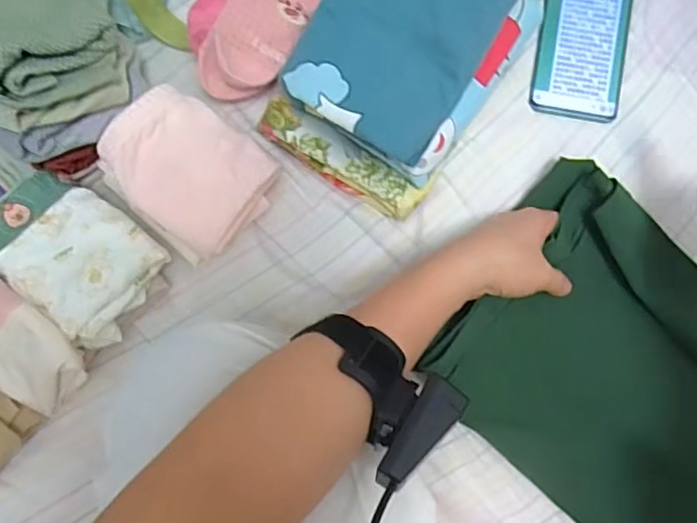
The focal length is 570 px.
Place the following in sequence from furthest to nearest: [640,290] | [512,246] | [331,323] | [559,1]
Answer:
[559,1], [640,290], [512,246], [331,323]

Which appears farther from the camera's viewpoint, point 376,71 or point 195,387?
point 376,71

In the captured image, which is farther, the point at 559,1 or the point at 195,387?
the point at 559,1

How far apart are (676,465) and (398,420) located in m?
0.269

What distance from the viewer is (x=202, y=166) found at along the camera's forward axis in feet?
1.424

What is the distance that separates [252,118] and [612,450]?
0.403 metres

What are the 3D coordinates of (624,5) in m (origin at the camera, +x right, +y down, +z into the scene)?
(0.234, -0.215, 0.472)

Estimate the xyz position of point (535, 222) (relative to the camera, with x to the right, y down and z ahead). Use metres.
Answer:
(0.138, -0.028, 0.405)

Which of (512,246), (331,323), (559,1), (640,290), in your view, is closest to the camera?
(331,323)

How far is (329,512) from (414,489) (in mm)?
66

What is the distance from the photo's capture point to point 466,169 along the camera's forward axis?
0.468 m

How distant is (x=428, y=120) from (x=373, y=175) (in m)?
0.072

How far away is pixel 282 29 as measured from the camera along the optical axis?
1.478 ft

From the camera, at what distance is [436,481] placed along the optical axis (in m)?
0.438

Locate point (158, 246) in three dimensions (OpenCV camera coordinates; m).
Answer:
(-0.135, -0.009, 0.436)

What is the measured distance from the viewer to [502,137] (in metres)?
0.471

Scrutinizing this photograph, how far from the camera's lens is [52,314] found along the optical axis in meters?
0.434

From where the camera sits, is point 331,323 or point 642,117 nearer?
point 331,323

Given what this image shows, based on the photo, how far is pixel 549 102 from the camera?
467 millimetres

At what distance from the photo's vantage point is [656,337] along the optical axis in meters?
0.427

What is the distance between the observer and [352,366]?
1.033 ft

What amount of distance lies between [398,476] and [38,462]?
0.309 m

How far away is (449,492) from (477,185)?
252 millimetres
